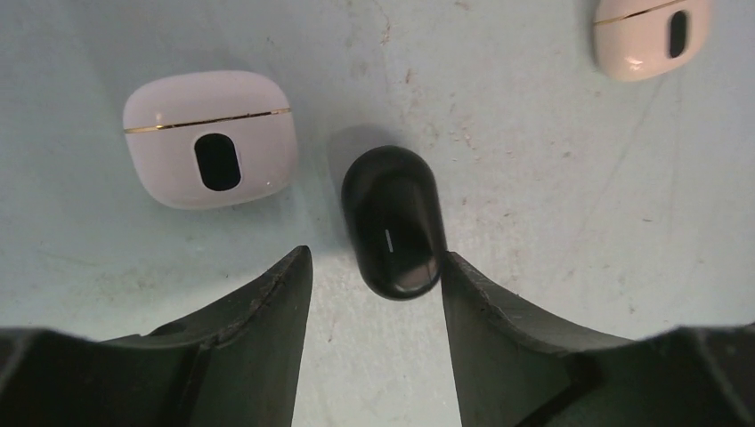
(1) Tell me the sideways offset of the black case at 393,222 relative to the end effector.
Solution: right: 8 mm
